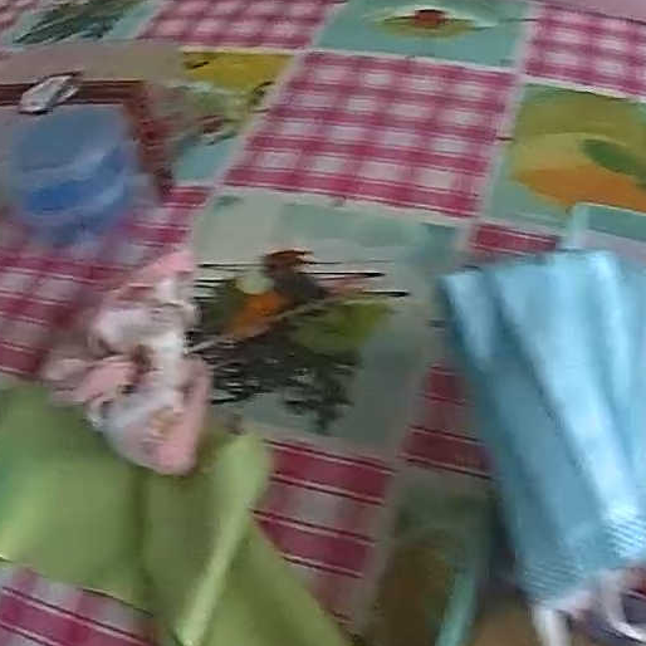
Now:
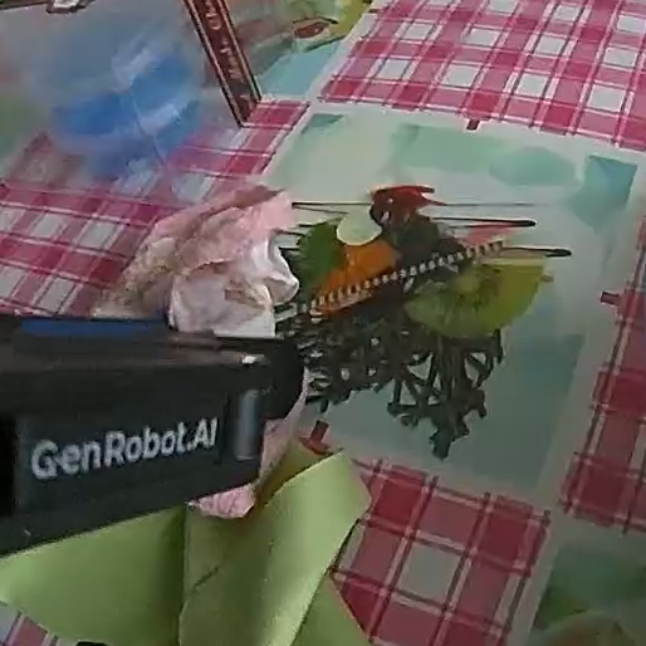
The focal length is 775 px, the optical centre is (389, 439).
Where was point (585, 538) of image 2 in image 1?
[422, 479]
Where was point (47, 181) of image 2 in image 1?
[9, 246]
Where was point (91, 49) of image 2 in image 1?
[52, 145]
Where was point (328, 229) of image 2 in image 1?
[232, 283]
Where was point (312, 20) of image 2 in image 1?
[213, 118]
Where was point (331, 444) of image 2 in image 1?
[244, 428]
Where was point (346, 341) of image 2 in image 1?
[251, 360]
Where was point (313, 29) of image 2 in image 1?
[214, 126]
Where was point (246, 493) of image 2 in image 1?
[192, 459]
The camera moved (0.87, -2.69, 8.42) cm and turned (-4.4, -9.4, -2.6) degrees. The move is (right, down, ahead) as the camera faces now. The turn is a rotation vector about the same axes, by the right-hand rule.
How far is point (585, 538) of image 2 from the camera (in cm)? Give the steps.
Match in image 1: (422, 479)
Lens distortion: small
Corrected for the turn = (422, 479) rotated by (4.4, 9.4, 2.6) degrees = (551, 424)
Parallax in y = 424 - 538 = -114 px
Pixels from centre = 424 - 439 = -15 px
Depth = (focal length × move down - pixels from centre × move ahead) / parallax = (775 × (-2.69) - (-15) × 8.42) / (-114) = (-2084.75 - (-126.3)) / (-114) = -1958.45 / (-114) = 17.2 cm
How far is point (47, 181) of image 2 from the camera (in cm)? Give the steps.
Match in image 1: (9, 246)
Lens distortion: too large to triangulate
Depth ≈ 26.8 cm
